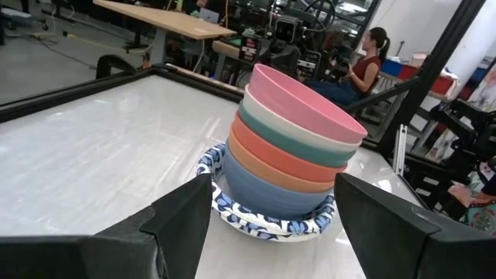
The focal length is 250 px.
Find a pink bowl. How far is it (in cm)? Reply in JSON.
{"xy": [291, 100], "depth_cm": 23.7}
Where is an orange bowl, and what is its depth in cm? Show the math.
Pixel: (259, 167)
Opposite edges: (229, 145), (320, 191)
Span in pixels = √((320 - 229)² + (191 - 145)²) = 102 px
True span ≈ 11.9 cm
Distance from the camera = focal length × true span / span in pixels = 250 × 11.9 / 102 = 29.2 cm
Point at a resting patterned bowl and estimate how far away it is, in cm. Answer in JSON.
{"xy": [262, 227], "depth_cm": 25.8}
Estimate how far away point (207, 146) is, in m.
0.49
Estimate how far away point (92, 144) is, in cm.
38.9
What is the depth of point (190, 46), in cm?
266.5
